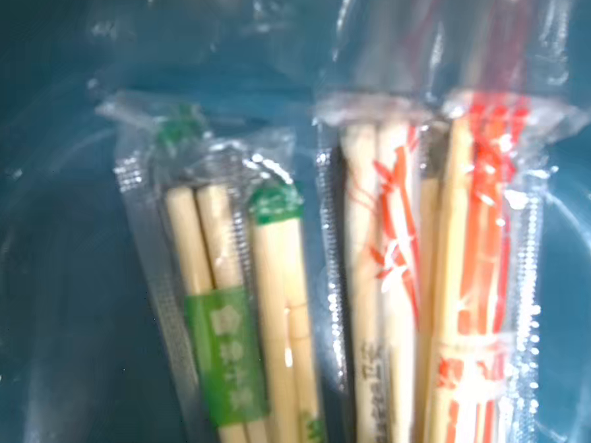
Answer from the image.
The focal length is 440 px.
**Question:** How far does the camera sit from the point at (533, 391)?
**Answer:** 0.110m

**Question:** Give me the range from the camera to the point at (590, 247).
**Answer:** 0.104m

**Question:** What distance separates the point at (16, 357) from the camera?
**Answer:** 0.085m

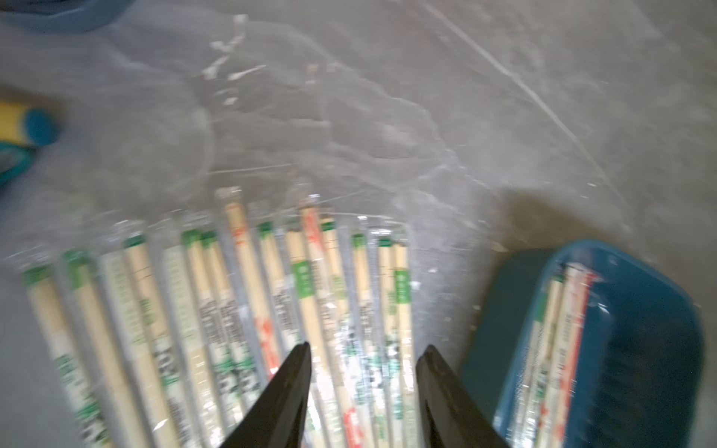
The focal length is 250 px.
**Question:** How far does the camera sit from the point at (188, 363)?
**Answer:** 0.184m

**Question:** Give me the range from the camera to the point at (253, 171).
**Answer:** 0.204m

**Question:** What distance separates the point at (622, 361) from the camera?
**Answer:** 0.249m

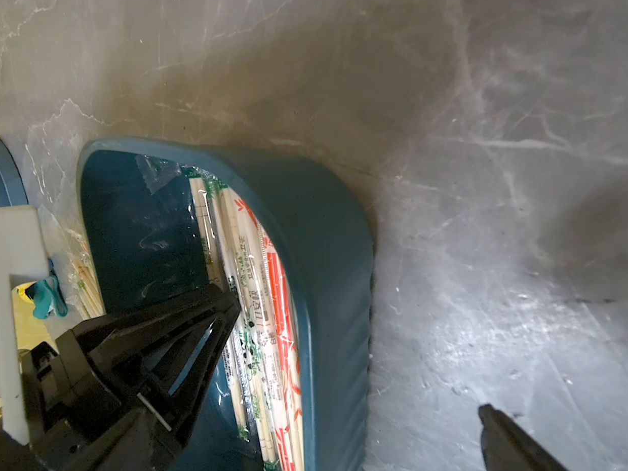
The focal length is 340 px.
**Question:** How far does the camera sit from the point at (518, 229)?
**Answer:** 0.124m

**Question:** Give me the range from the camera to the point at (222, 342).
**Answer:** 0.194m

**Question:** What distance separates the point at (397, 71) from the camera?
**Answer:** 0.132m

